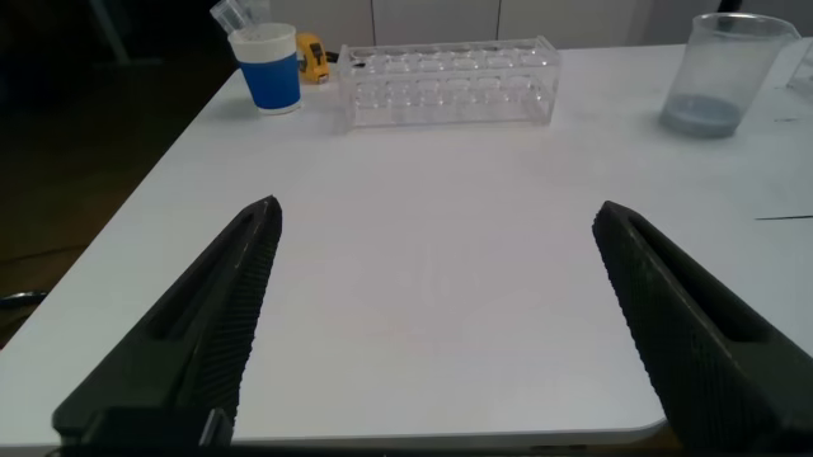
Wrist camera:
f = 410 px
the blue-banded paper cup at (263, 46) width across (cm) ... 6.3
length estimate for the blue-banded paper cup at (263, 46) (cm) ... 10.6
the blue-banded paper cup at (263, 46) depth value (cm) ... 45.8
